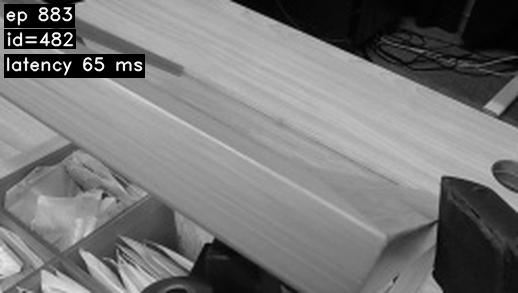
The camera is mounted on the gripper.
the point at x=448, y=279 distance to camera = 0.084 m
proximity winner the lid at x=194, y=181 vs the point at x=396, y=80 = the lid at x=194, y=181
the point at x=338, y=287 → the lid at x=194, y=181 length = 0.028 m
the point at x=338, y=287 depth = 0.062 m
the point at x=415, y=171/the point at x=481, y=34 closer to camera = the point at x=415, y=171
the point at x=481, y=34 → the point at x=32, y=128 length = 2.169 m
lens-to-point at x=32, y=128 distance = 0.417 m
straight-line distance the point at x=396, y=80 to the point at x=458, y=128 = 0.101 m
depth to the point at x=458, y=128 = 0.456 m
